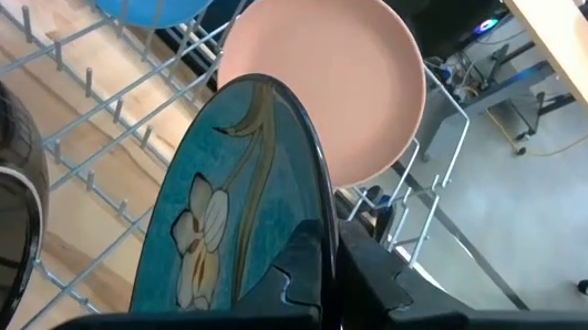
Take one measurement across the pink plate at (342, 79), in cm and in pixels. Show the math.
Real size ≈ 19.3 cm
Opposite edges: (254, 2), (411, 139)
Size in the image = √((411 - 254)² + (139 - 2)²) = 208 px
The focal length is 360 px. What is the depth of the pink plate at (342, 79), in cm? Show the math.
Depth = focal length · real size / size in the image = 360 · 19.3 / 208 = 33.4 cm
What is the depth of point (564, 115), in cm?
307.1
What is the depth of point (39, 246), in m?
0.23
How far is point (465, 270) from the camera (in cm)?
189.6
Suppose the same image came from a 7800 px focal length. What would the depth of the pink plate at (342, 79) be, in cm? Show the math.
Depth = focal length · real size / size in the image = 7800 · 19.3 / 208 = 723.8 cm
